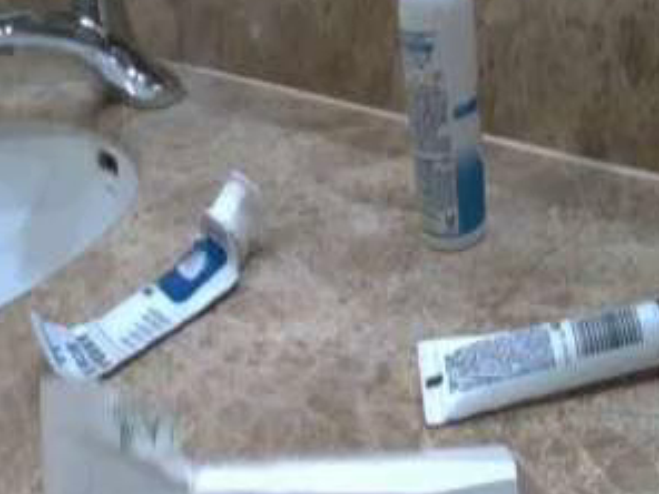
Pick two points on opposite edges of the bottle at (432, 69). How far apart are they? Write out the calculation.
True size ≈ 3.6 cm
Edges: (403, 72), (474, 67)
Size in the image = sqrt((474 - 403)^2 + (72 - 67)^2) = 71 px
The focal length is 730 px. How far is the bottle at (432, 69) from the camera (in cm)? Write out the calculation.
Distance = focal length * true size / size in the image = 730 * 3.6 / 71 = 37.0 cm
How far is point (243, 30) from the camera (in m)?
0.68
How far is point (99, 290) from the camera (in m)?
0.45
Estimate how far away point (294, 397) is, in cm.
33.9
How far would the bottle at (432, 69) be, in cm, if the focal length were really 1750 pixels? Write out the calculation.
Distance = focal length * true size / size in the image = 1750 * 3.6 / 71 = 88.7 cm
